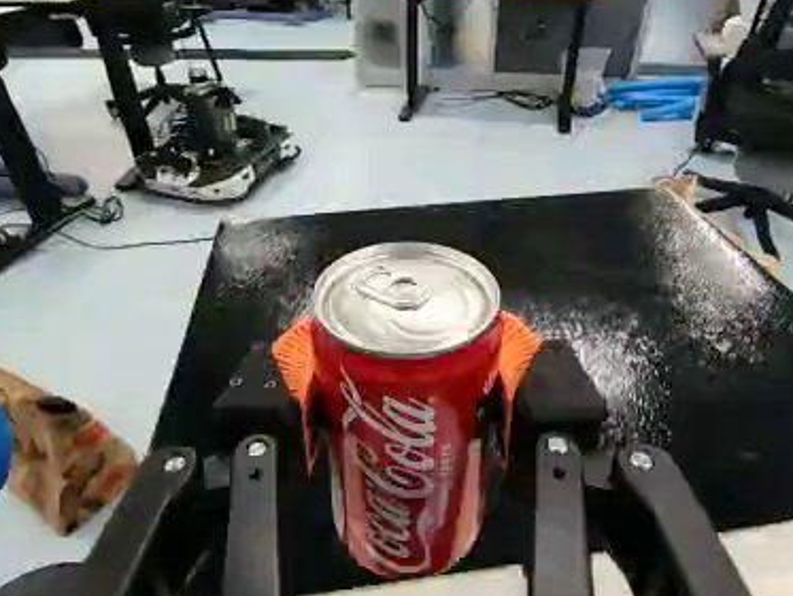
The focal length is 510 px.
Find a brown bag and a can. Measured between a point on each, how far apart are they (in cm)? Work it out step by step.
Brown bag: pixel (69, 467), depth ≈ 93.4 cm
Can: pixel (409, 450), depth ≈ 15.3 cm
Difference in the image plane ≈ 71.8 cm
Depth difference = 93.4 − 15.3 = 78.1 cm
Distance = √(difference in the image plane² + depth difference²) = √(71.8² + 78.1²) = 106.1 cm
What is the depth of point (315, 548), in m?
0.246
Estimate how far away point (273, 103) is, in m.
3.108
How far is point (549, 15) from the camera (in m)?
2.859
